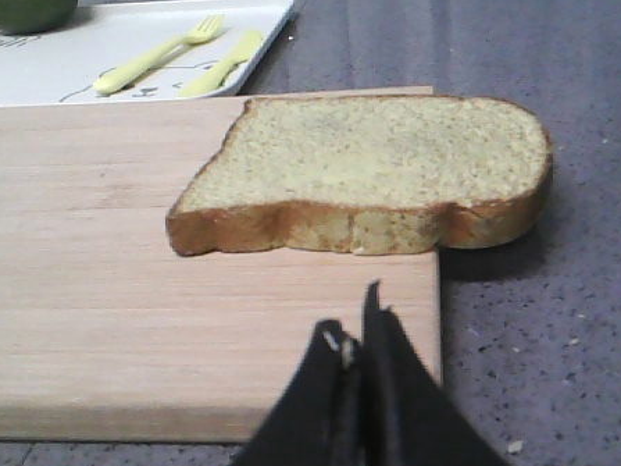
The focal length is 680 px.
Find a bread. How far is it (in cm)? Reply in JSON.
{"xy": [370, 175], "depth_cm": 26.4}
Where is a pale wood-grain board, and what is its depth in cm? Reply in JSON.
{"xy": [59, 323], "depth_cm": 22.7}
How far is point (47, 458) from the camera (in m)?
0.196
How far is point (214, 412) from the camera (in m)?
0.190
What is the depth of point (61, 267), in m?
0.256
